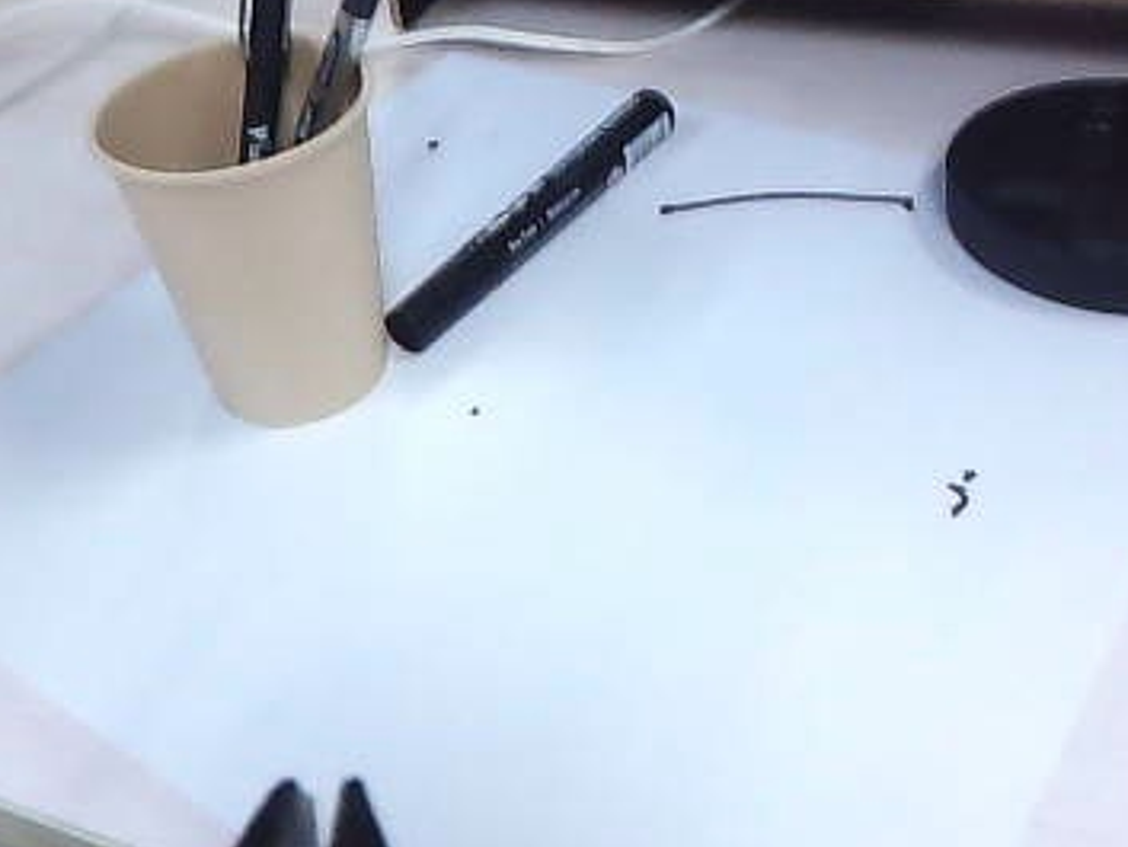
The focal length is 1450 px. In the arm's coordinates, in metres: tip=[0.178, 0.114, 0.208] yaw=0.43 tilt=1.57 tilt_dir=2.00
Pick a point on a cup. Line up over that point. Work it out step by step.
Cup: at (250, 244)
Going straight down, the gripper lands: below the image
Gap right in the image: about -0.065 m
Gap up in the image: about 0.249 m
Image right, in the arm's axes = (cos(yaw), sin(yaw)) = (cos(0.43), sin(0.43)) = (0.909, 0.417)
Image up, in the arm's axes = (-sin(yaw), cos(yaw)) = (-0.417, 0.909)
Move = gap right * image right + gap up * image up = -0.065 * (0.909, 0.417) + 0.249 * (-0.417, 0.909) = (-0.163, 0.199) m
Goal = tip + move = (0.178, 0.114) + (-0.163, 0.199) = (0.015, 0.313) m
Length of the move = sqrt((-0.163)^2 + 0.199^2) = 0.257 m
Lined up already (within 0.02 m)? 0.257 >= 0.02, so no
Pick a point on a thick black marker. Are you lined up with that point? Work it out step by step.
Thick black marker: at (525, 222)
Going straight down, the gripper lands: below the image
Gap right in the image: about 0.001 m
Gap up in the image: about 0.331 m
Image right, in the arm's axes = (cos(yaw), sin(yaw)) = (cos(0.43), sin(0.43)) = (0.909, 0.417)
Image up, in the arm's axes = (-sin(yaw), cos(yaw)) = (-0.417, 0.909)
Move = gap right * image right + gap up * image up = 0.001 * (0.909, 0.417) + 0.331 * (-0.417, 0.909) = (-0.137, 0.301) m
Goal = tip + move = (0.178, 0.114) + (-0.137, 0.301) = (0.041, 0.415) m
Length of the move = sqrt((-0.137)^2 + 0.301^2) = 0.331 m
Lined up (within 0.02 m)? 0.331 >= 0.02, so no
